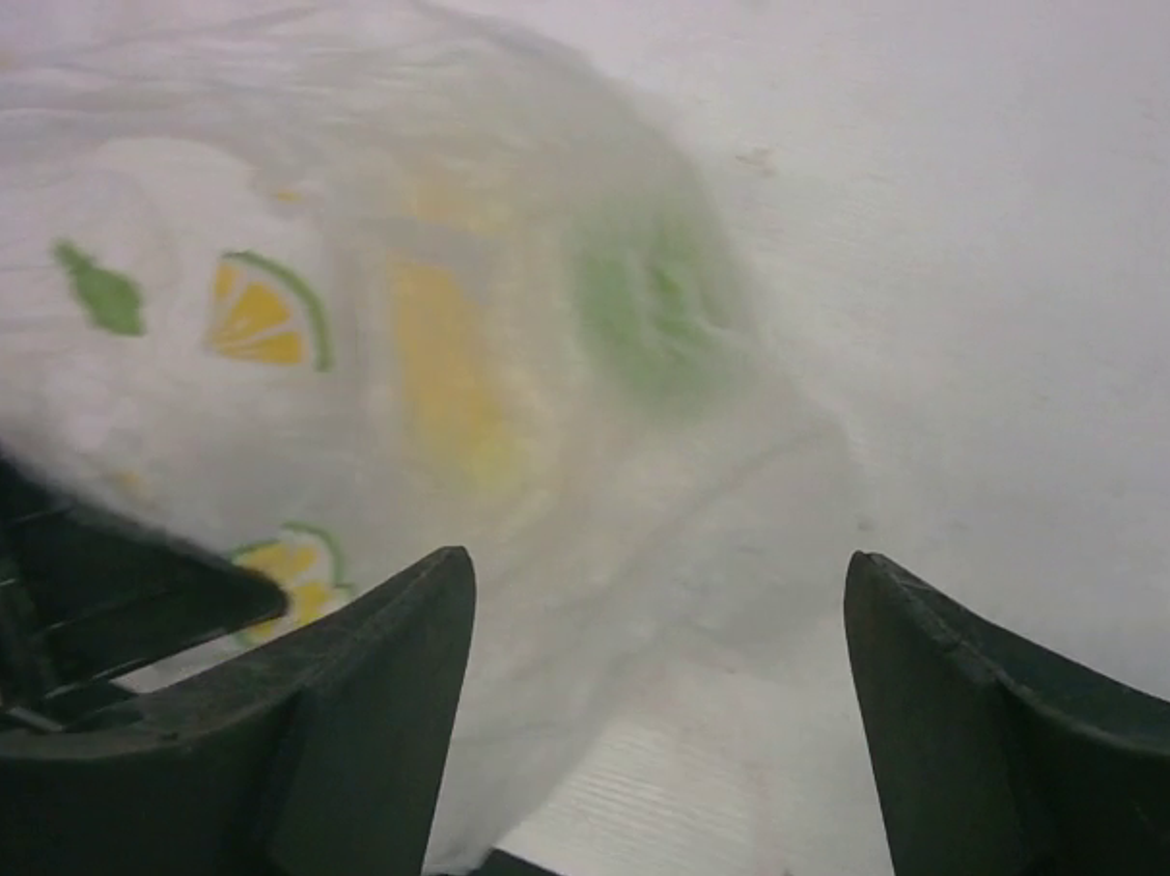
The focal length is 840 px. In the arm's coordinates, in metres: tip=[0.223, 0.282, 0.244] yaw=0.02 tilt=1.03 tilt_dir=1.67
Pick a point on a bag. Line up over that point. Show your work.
Bag: pixel (302, 269)
Going straight down, the gripper lands at: (732, 580)
Error right in the image ~ -0.224 m
Error up in the image ~ 0.162 m
Image right, in the arm's axes = (cos(yaw), sin(yaw)) = (cos(0.02), sin(0.02)) = (1.000, 0.020)
Image up, in the arm's axes = (-sin(yaw), cos(yaw)) = (-0.020, 1.000)
Move = error right * image right + error up * image up = -0.224 * (1.000, 0.020) + 0.162 * (-0.020, 1.000) = (-0.227, 0.158) m
Target = tip + move = (0.223, 0.282) + (-0.227, 0.158) = (-0.004, 0.440) m
Length of the move = sqrt((-0.227)**2 + 0.158**2) = 0.277 m
Lined up already (within 0.02 m)? 0.277 >= 0.02, so no
